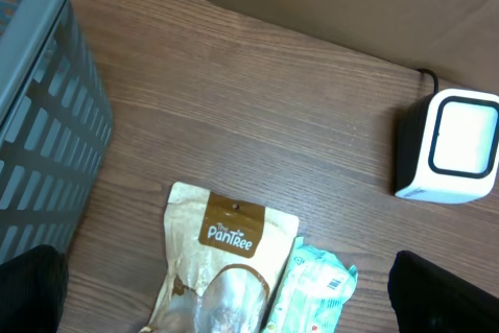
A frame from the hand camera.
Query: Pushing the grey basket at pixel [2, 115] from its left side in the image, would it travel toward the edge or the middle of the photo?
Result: The middle
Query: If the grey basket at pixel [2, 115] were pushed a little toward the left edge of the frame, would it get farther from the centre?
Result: Yes
